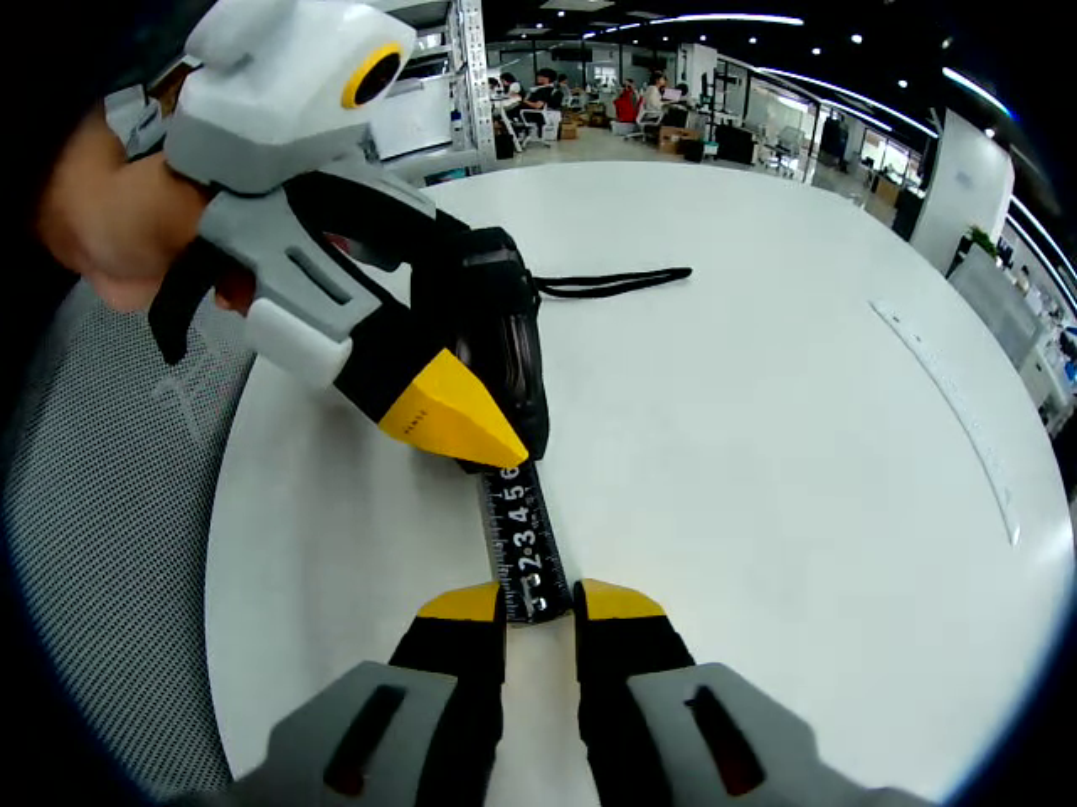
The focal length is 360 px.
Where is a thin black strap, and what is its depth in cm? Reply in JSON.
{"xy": [608, 284], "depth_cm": 23.5}
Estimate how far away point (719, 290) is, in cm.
23.2
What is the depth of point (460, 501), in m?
0.146
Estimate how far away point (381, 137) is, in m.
0.761
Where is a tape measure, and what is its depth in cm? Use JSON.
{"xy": [525, 559], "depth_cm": 11.7}
